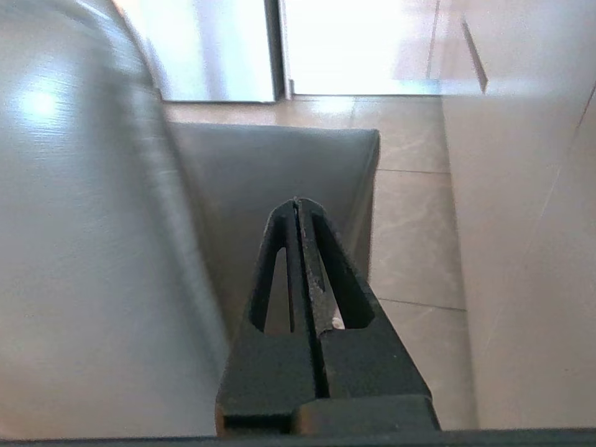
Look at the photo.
farther from viewpoint the spot at x=514, y=221 vs the spot at x=386, y=270: The spot at x=386, y=270
the spot at x=204, y=81 distance from lens: 1931mm
the spot at x=462, y=105 depth: 1139mm
the spot at x=550, y=153 depth: 472mm
the spot at x=422, y=125 range from camera: 1646mm
